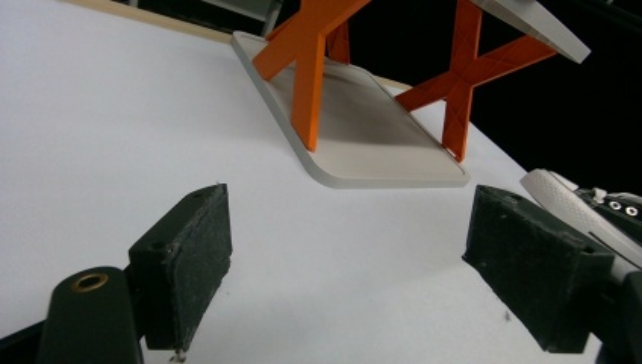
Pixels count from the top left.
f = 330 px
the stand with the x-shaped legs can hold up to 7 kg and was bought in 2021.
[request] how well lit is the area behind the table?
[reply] very dark, almost black
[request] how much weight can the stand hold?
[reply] up to 7 kg
[request] Check: the base plate seen at x=371, y=143 nearer than 200 mm to camera?
[reply] no
[request] How far apart are the base plate seen at x=371, y=143 and the spot at pixel x=212, y=75 in real space, point to point? A rough figure will do.
[reply] 173 mm
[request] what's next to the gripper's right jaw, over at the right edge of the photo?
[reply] a sneaker
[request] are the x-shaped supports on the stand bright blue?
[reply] no, they're orange.
